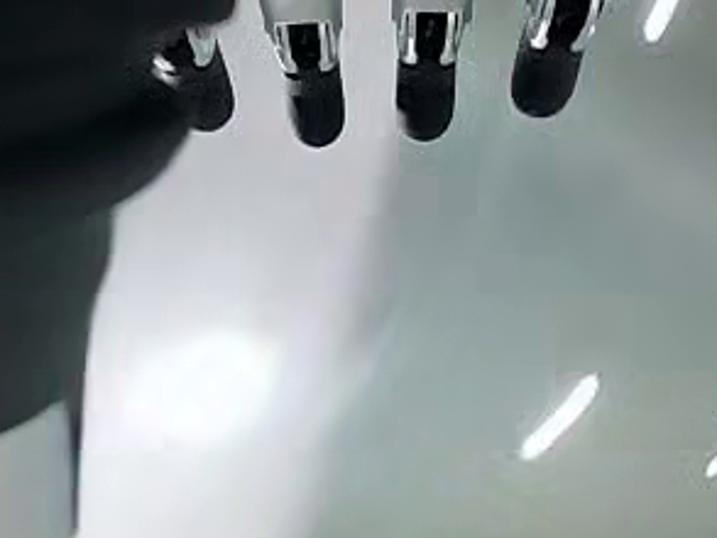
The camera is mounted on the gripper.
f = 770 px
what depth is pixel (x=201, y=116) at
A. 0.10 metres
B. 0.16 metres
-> B.
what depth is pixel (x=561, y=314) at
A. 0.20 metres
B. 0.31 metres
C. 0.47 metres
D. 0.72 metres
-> B.
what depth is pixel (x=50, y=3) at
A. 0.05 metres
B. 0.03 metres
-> A.
